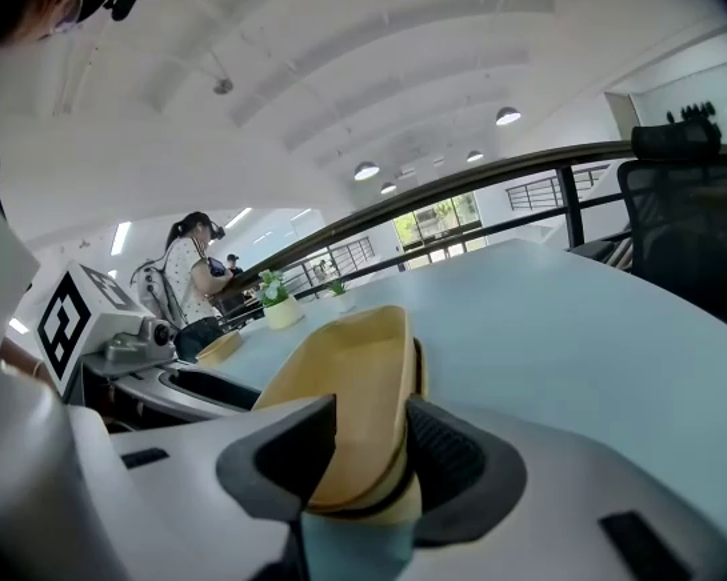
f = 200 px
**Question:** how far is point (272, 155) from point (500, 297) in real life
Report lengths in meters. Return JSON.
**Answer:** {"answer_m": 4.66}

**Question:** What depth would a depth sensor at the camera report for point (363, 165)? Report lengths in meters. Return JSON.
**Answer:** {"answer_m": 3.65}

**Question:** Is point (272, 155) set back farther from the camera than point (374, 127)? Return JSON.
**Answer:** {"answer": false}

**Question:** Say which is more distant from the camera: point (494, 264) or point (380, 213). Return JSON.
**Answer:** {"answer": "point (380, 213)"}

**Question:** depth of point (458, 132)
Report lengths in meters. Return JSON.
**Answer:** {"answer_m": 4.71}

